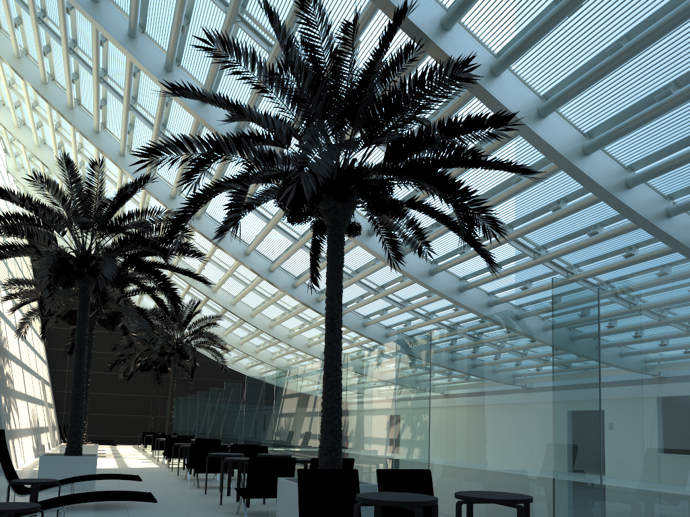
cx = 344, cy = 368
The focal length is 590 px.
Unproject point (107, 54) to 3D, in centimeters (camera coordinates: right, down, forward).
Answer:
(-589, -779, 1458)

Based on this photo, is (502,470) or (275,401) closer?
(502,470)

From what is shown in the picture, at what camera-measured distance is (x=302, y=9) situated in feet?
22.6

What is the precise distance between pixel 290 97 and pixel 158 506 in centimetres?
636

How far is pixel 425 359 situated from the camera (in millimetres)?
7700

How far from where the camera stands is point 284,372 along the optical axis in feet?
42.2

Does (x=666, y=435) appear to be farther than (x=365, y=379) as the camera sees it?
No

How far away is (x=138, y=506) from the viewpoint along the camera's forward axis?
928 centimetres

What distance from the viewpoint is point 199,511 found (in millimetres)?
8973

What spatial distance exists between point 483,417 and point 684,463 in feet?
8.13

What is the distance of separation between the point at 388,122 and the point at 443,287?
8.55 m

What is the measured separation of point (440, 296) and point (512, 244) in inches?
126

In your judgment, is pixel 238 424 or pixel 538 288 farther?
pixel 238 424

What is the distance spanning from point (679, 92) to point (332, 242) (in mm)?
4860

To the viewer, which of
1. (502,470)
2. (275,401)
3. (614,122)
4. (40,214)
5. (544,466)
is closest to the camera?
(544,466)

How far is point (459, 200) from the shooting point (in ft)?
23.1

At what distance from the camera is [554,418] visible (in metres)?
4.87

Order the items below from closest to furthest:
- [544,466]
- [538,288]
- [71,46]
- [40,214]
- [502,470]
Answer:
1. [544,466]
2. [502,470]
3. [40,214]
4. [538,288]
5. [71,46]

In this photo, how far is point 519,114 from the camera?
341 inches

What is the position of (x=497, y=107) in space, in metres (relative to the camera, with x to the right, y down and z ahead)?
(2.25, -3.84, 8.65)

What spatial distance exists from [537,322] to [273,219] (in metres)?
11.6

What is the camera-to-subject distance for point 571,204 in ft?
34.3

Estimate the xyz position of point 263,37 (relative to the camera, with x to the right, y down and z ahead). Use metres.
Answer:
(-1.46, -5.94, 10.56)
